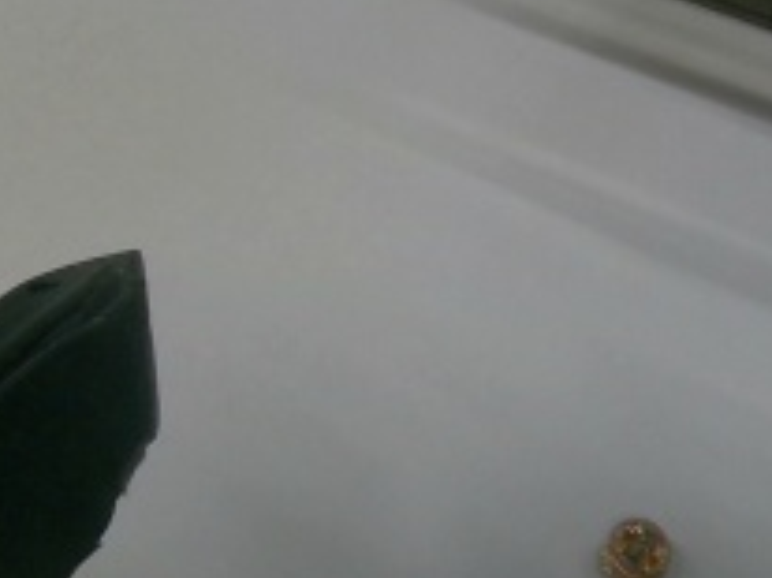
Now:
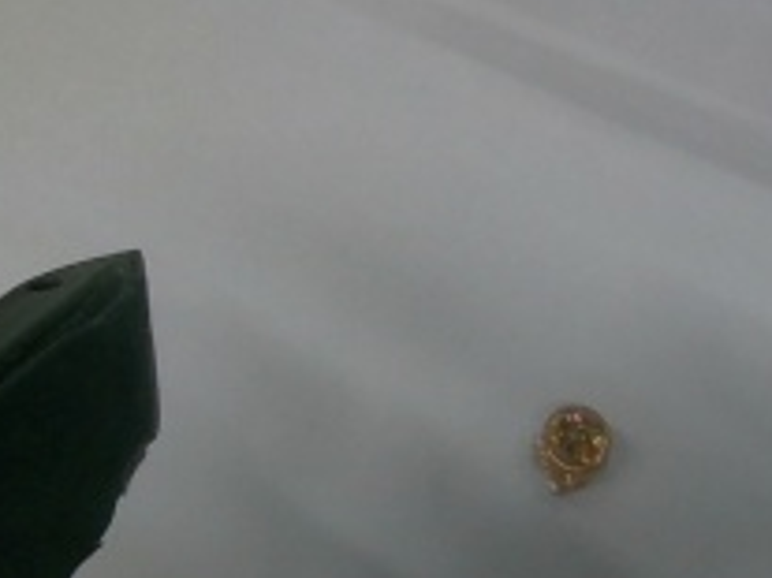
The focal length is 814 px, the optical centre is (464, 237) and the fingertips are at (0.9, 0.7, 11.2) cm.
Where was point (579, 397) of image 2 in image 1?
[641, 511]
